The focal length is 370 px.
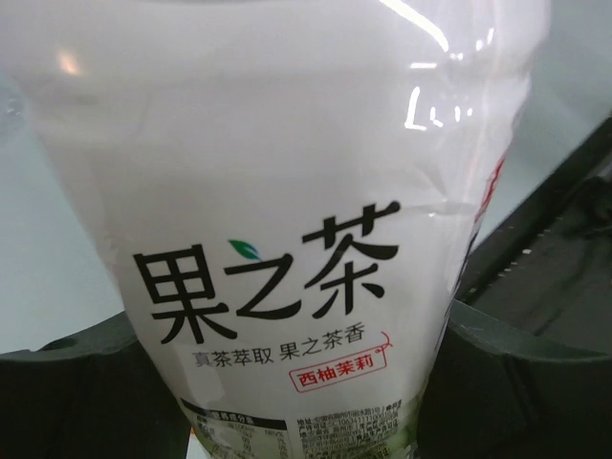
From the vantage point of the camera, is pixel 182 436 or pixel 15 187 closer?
pixel 182 436

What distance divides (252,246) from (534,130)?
0.383 m

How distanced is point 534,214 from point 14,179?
1.688ft

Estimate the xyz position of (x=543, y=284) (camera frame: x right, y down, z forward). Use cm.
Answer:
(21.3, 4.7, 33.6)

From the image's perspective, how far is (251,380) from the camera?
0.219 ft

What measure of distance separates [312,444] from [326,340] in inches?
1.02

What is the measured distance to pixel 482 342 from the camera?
0.252 ft

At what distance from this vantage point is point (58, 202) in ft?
1.228

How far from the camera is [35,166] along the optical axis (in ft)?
1.243

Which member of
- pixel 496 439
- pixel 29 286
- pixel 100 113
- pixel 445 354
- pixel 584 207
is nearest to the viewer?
pixel 100 113

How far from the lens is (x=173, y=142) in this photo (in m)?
0.049

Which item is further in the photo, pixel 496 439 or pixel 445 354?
pixel 445 354

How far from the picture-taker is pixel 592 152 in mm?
352

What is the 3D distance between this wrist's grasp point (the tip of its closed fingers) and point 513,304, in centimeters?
26.8

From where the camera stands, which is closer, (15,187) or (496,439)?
(496,439)

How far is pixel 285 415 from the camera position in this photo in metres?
0.070

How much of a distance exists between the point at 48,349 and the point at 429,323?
0.077m

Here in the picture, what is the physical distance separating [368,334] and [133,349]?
5.1cm

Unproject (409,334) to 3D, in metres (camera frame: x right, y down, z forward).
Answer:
(0.019, 0.019, 0.071)

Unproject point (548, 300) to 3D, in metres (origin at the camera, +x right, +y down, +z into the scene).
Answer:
(0.216, 0.062, 0.334)

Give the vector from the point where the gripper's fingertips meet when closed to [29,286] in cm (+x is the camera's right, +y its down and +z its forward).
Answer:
(-27.8, 3.6, 22.0)

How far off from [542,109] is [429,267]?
0.373 m

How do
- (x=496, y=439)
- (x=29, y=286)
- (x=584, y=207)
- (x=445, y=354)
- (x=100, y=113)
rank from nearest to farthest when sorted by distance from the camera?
(x=100, y=113) < (x=496, y=439) < (x=445, y=354) < (x=584, y=207) < (x=29, y=286)

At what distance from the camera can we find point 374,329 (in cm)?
6.6

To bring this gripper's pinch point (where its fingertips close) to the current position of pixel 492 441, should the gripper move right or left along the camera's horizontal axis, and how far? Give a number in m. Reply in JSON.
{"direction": "right", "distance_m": 0.038}

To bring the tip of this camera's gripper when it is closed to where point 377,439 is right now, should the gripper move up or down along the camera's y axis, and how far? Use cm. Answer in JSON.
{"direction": "down", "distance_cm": 2.7}

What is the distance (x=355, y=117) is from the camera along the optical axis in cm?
5.0
